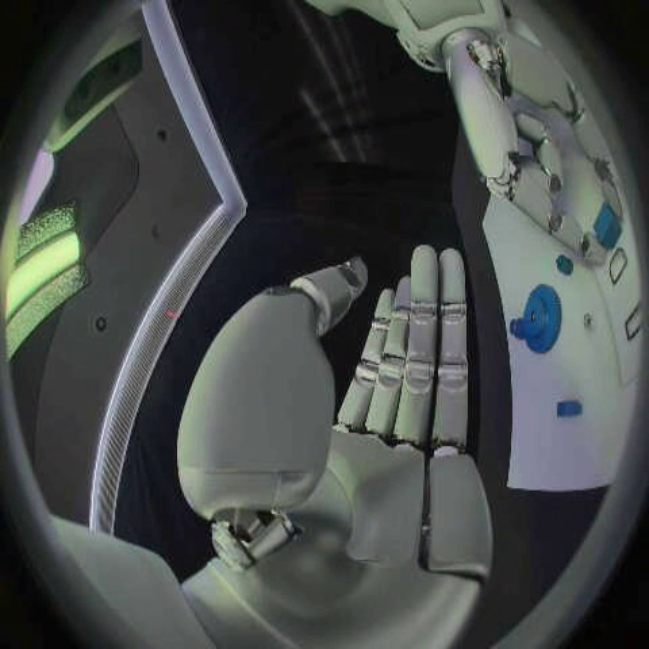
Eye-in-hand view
The camera's distance to point (179, 279) comes out to nine hundred seventy-two millimetres.
